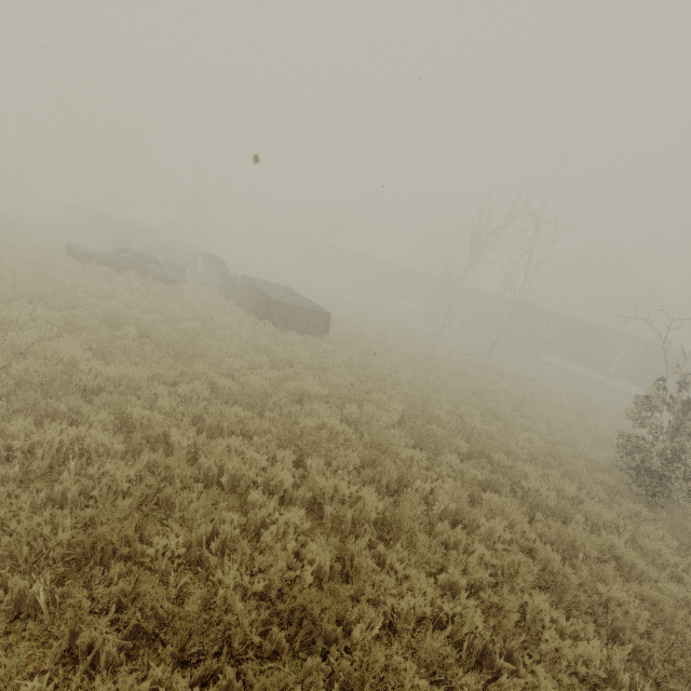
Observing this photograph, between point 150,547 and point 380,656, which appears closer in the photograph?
point 380,656

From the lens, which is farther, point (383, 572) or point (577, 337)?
point (577, 337)

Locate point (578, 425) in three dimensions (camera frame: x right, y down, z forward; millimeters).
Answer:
(10665, 3687, 15836)

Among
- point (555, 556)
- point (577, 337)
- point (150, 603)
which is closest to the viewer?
point (150, 603)

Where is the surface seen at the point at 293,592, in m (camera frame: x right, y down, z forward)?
(-0.54, 2.54, 3.56)

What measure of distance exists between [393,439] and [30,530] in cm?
627

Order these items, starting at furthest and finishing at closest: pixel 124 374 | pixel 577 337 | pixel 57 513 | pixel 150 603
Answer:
pixel 577 337 > pixel 124 374 > pixel 57 513 > pixel 150 603

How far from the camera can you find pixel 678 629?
490 centimetres

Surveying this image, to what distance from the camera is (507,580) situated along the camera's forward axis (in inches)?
196

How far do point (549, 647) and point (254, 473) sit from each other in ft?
14.5

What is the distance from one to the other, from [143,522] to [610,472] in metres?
12.0

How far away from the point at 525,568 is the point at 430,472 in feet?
8.36

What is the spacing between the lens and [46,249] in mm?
15102

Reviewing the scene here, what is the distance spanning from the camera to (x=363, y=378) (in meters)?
11.8

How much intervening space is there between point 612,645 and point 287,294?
722 inches

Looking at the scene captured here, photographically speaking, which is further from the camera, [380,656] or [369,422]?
[369,422]

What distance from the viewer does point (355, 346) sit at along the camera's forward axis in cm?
1639

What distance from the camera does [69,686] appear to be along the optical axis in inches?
109

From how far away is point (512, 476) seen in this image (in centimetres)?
813

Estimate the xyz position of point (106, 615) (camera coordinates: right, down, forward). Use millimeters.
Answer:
(-2071, 2342, 2992)

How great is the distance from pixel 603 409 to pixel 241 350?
19996 mm
